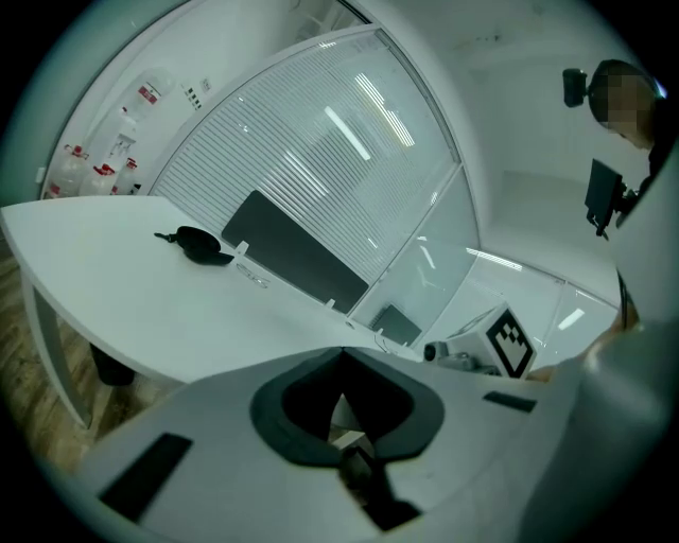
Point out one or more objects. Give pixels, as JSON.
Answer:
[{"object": "case", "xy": [199, 245]}]

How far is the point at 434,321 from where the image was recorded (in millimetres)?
1680

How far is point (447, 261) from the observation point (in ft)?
4.528

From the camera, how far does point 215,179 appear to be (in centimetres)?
47.3

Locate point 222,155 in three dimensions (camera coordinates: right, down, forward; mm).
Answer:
(-451, -446, 450)

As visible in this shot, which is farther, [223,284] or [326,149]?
[326,149]

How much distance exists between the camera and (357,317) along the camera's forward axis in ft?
3.456

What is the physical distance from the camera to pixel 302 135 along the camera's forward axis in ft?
1.840

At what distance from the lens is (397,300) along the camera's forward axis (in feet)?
3.916

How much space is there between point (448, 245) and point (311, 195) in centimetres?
129.3

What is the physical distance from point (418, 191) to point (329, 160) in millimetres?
653

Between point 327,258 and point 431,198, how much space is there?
912 millimetres

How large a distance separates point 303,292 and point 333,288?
0.163 metres

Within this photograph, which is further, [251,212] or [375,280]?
[375,280]

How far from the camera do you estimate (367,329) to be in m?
1.103

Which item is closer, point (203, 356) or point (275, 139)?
point (203, 356)

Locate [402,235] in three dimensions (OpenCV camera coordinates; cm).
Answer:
(41.5, -23.6, 100.8)

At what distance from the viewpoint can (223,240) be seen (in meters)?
0.547
